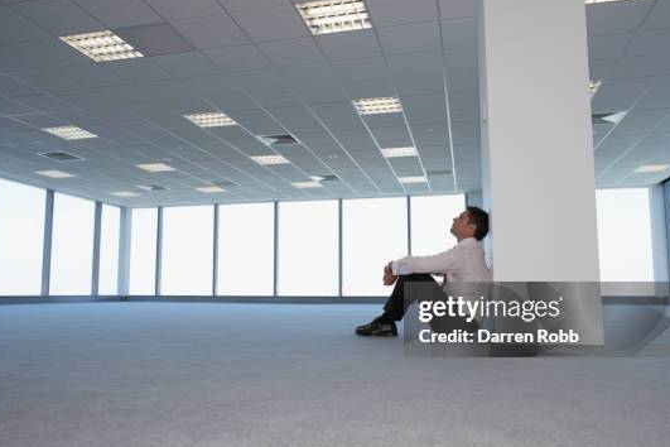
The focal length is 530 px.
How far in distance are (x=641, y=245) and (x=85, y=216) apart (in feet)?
54.4

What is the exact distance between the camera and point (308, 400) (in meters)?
1.84

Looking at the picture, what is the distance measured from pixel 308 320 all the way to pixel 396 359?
4037 millimetres

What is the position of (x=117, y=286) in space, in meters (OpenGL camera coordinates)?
(-7.40, -2.13, -17.86)

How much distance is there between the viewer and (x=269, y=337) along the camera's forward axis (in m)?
4.39

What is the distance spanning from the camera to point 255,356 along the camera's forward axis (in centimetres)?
312

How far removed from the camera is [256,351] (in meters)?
3.38

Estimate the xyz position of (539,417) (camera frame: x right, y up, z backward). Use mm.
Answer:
(630, -597, -1609)

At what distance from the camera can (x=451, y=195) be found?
15406 millimetres

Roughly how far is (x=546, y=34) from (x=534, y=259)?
1526mm

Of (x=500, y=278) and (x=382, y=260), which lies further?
(x=382, y=260)

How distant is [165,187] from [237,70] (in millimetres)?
8651

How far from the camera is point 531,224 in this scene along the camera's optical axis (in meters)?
3.35

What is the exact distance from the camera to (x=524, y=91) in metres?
3.51

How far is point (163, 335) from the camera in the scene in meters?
4.69

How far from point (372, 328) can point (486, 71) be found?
2199mm

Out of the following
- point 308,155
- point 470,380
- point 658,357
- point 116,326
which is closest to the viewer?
point 470,380

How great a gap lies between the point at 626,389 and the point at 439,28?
4.52 m

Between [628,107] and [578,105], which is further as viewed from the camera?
[628,107]

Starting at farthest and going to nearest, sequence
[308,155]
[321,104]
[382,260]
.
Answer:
[382,260], [308,155], [321,104]

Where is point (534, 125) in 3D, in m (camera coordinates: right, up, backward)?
(1.31, 0.64, -3.46)

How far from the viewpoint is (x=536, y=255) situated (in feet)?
10.9

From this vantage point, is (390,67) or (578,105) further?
(390,67)
